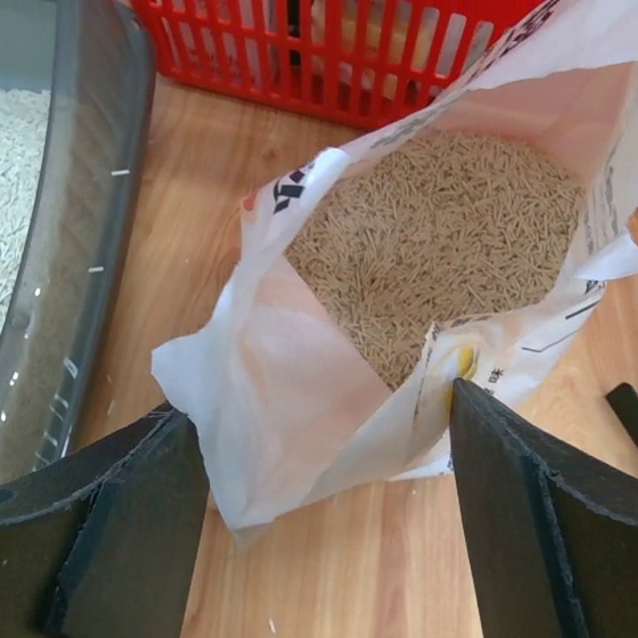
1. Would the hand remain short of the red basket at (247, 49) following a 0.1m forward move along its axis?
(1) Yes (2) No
(1)
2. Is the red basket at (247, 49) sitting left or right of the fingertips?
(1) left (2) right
(1)
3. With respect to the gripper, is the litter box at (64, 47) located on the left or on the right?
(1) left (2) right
(1)
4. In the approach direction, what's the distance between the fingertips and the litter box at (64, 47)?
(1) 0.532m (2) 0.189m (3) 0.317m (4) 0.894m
(2)
